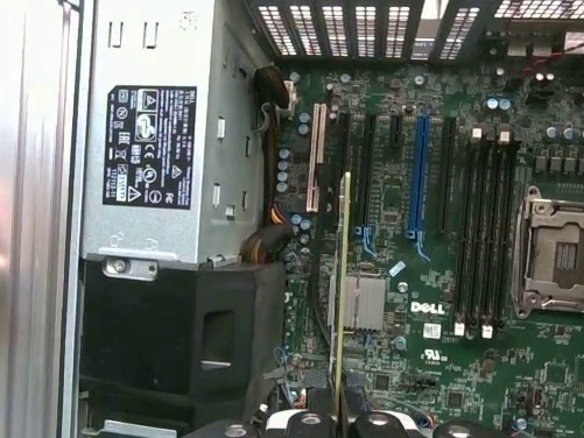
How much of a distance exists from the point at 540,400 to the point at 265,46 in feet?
1.113

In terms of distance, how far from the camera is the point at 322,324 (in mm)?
370

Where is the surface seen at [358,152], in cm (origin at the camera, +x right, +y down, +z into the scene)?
(5.4, -5.4, 37.3)

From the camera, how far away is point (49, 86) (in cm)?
44.5

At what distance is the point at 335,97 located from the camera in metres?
0.378

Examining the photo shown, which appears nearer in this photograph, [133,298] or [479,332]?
[133,298]

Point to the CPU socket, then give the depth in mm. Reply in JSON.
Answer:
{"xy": [568, 256], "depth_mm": 343}

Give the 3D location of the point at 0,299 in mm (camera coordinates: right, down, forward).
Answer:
(-287, 80, 454)

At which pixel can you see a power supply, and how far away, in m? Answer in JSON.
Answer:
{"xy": [162, 150], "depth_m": 0.247}

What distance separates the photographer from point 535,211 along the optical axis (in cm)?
34.6

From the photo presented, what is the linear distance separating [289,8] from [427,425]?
32.5 cm

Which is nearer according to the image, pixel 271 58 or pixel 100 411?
pixel 100 411

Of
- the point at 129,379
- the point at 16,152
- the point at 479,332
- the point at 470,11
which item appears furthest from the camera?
the point at 16,152

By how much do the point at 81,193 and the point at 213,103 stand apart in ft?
0.287

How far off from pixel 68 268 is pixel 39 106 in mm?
265

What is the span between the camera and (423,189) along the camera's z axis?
36.4 centimetres

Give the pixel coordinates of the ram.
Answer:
(342, 281)

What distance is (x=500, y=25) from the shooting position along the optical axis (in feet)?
1.082

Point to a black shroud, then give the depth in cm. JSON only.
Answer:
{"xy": [178, 338], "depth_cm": 24.2}

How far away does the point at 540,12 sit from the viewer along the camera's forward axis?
310mm

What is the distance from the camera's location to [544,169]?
1.137 ft
